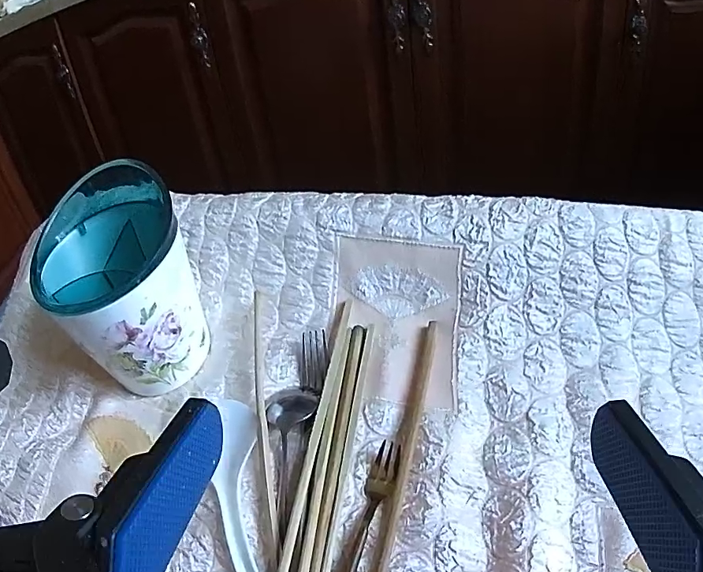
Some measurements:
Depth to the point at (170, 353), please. 33.3 cm
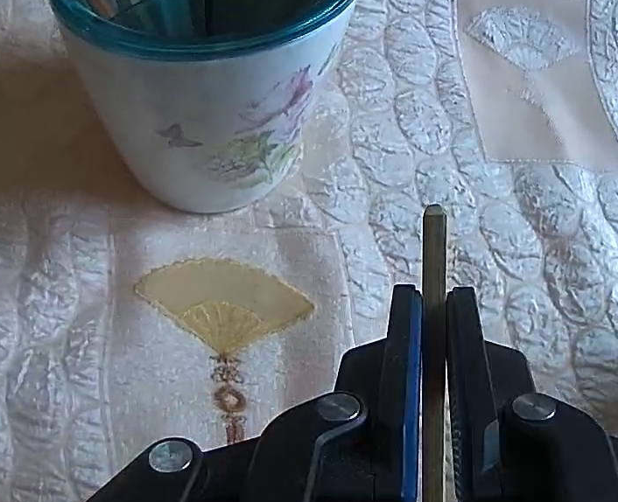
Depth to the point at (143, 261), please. 22.8 cm
